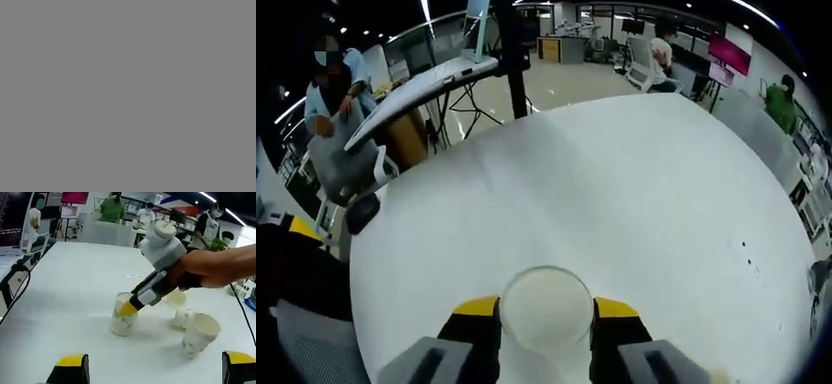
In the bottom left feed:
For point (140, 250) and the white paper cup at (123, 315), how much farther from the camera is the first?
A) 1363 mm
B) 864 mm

B

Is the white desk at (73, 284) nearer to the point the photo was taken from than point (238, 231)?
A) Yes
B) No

A

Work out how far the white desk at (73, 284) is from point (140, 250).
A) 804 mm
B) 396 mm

A

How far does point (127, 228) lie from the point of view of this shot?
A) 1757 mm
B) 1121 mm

B

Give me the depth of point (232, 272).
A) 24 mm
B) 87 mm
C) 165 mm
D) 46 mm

C

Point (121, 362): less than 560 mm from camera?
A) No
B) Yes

B

